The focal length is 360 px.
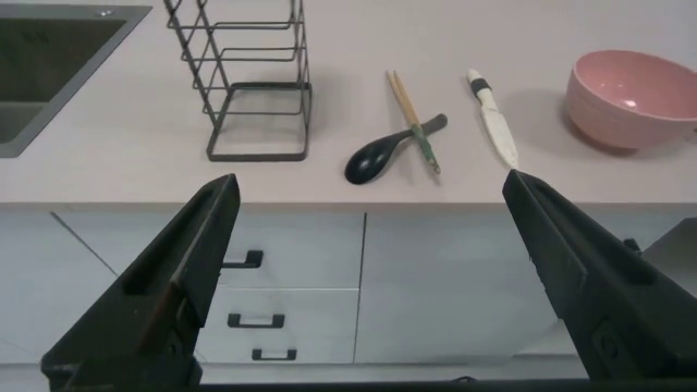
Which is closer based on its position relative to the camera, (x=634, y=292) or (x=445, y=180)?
(x=634, y=292)

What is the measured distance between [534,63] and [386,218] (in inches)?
15.87

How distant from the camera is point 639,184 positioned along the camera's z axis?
0.394 meters

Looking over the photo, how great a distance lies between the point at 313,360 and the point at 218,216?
0.888 m

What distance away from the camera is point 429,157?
14.82 inches

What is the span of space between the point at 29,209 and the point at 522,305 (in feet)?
2.352

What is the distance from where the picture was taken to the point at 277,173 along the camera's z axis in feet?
1.254

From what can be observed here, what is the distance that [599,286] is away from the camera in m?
0.081

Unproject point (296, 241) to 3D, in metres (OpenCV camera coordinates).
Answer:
(-0.061, 0.052, 0.443)

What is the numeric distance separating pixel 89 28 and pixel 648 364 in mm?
834

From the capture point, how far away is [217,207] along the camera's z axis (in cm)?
10.8

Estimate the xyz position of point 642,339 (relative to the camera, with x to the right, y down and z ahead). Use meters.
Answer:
(0.059, 0.028, 0.069)

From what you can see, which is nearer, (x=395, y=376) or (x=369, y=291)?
(x=369, y=291)

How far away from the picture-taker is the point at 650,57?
44.0 centimetres

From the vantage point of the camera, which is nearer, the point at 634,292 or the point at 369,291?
the point at 634,292

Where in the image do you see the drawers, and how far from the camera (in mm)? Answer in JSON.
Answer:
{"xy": [256, 320], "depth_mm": 661}

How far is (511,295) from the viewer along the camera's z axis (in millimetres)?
591

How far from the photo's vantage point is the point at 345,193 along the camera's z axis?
1.202 feet
